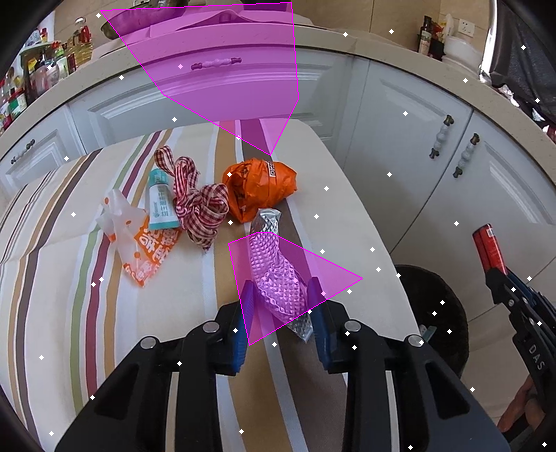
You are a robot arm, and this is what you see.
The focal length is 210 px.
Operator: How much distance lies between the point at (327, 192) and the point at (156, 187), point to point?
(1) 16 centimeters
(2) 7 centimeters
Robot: 1
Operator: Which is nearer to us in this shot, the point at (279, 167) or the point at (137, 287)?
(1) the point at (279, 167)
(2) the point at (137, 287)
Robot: 2
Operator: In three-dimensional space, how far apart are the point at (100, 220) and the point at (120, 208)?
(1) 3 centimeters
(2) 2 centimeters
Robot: 1
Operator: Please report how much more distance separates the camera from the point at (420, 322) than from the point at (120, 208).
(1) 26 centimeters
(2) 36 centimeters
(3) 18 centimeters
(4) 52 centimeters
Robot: 1
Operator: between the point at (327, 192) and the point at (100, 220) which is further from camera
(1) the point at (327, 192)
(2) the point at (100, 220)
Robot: 1
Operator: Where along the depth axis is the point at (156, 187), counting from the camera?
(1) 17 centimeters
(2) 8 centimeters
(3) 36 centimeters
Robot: 1
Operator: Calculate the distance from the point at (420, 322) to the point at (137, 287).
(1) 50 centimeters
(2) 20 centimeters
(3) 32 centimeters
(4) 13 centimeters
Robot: 1
